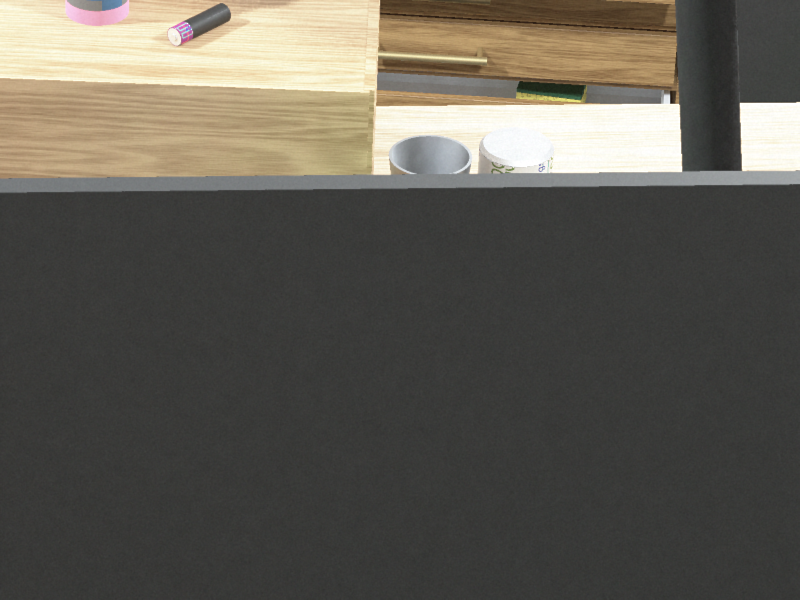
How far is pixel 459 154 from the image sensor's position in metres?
3.667

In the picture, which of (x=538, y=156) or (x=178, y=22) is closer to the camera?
(x=178, y=22)

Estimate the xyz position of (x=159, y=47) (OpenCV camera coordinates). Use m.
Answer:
(-0.216, -0.226, 3.335)

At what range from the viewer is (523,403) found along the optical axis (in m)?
2.823

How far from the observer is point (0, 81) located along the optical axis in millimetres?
3280

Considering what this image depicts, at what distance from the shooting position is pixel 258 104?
328.8cm

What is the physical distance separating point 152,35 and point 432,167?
1.426 feet

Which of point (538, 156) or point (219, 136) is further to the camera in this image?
point (538, 156)

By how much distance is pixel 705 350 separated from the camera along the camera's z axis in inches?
110.62

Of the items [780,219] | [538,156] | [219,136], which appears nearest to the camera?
[780,219]

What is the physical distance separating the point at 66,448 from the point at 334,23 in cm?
70.4

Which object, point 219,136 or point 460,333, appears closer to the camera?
point 460,333

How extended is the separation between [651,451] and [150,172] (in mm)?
669

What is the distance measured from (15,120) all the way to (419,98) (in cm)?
158.3

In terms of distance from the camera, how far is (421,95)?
190.52 inches

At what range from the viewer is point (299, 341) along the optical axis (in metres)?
2.777

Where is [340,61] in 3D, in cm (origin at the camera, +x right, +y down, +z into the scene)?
(-5.3, -21.3, 332.5)

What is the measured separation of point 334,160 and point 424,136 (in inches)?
14.47

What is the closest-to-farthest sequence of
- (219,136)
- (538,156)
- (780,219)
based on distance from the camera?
(780,219)
(219,136)
(538,156)

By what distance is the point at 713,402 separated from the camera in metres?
2.836

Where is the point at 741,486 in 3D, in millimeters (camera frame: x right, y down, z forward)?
(265, 145, 2882)

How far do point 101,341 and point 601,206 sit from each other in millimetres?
384

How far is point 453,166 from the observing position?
367.7 centimetres
